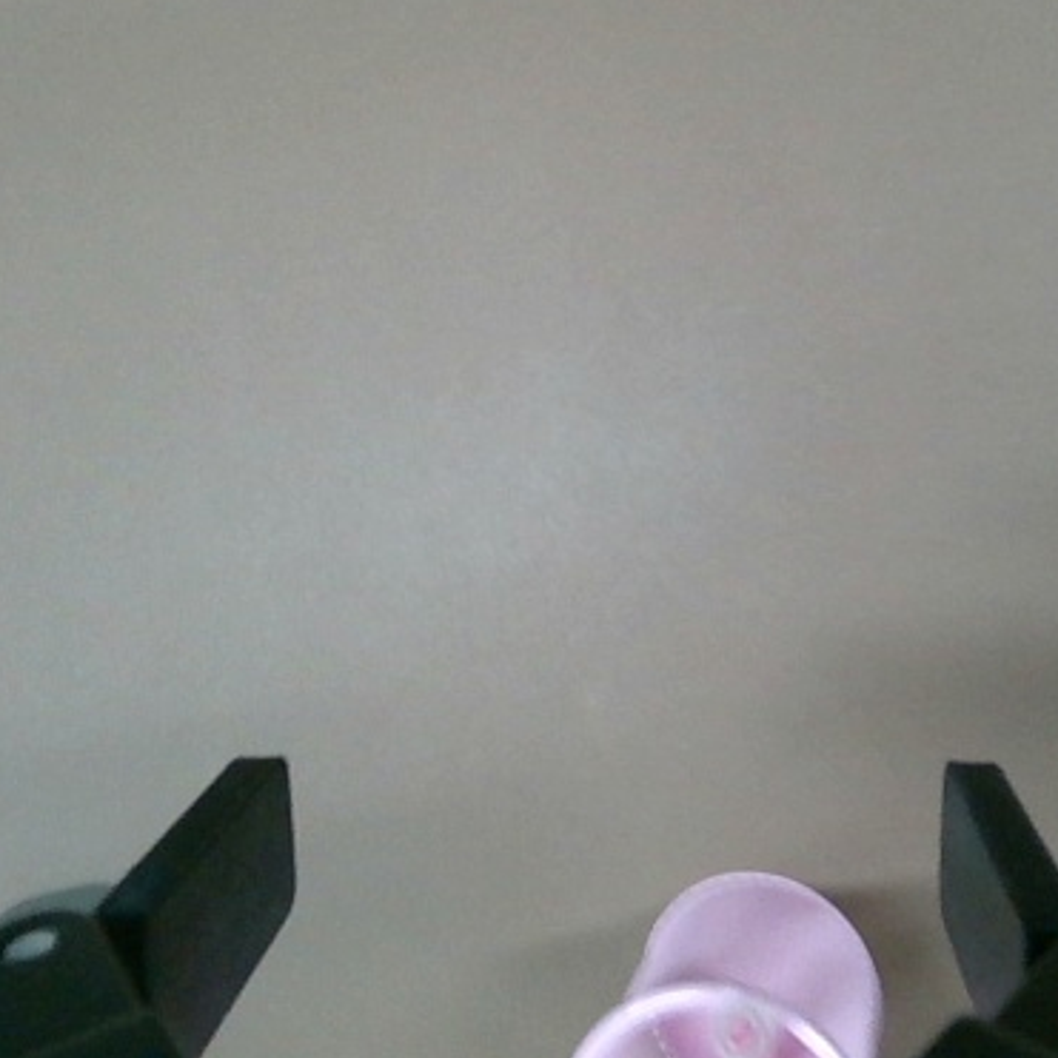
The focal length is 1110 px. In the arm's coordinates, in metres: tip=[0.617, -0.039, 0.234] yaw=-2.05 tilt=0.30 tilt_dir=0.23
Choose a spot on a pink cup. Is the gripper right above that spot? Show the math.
Pink cup: at (728, 1010)
Going straight down, the gripper lands at: (790, 670)
Error right in the picture: about -0.009 m
Error up in the picture: about -0.082 m
Picture right, in the arm's axes = (cos(yaw), sin(yaw)) = (cos(-2.05), sin(-2.05)) = (-0.461, -0.887)
Picture up, in the arm's axes = (-sin(yaw), cos(yaw)) = (0.887, -0.461)
Move = error right * picture right + error up * picture up = -0.009 * (-0.461, -0.887) + (-0.082) * (0.887, -0.461) = (-0.069, 0.046) m
Target = tip + move = (0.617, -0.039) + (-0.069, 0.046) = (0.548, 0.007) m
Length of the move = sqrt((-0.069)^2 + 0.046^2) = 0.083 m
Lined up (within 0.02 m)? 0.083 >= 0.02, so no
